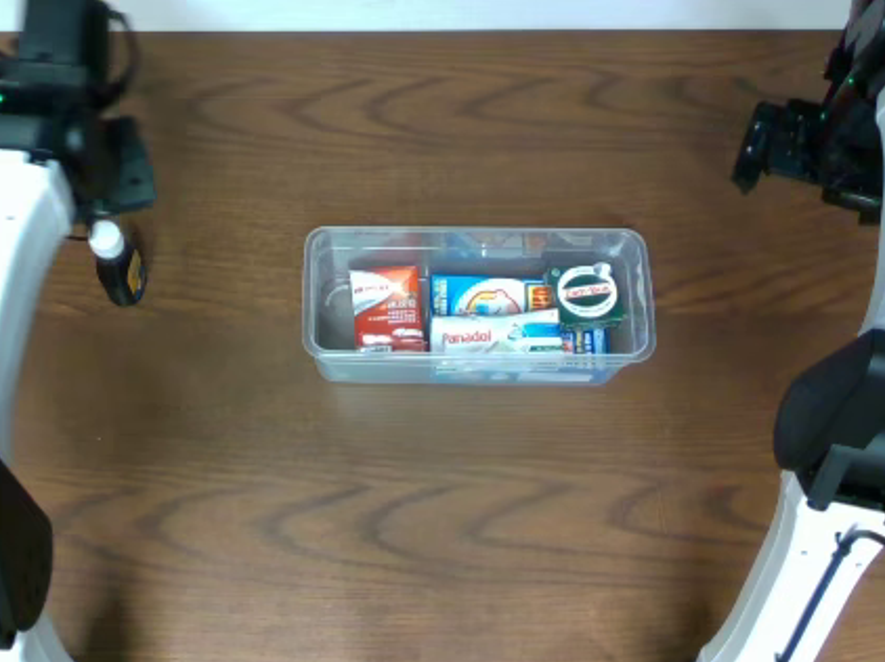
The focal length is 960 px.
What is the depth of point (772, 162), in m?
0.747
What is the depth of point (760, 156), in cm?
77.1
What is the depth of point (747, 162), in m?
0.778
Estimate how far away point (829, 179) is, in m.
0.733
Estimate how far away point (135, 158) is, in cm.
72.6
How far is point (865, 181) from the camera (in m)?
0.731
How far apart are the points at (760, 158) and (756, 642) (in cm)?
38.4
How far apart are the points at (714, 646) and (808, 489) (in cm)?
17.4
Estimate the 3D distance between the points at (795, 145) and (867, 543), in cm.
32.6
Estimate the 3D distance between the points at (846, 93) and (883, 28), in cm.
7.9
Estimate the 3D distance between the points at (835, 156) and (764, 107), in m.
0.095
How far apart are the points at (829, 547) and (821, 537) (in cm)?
0.9
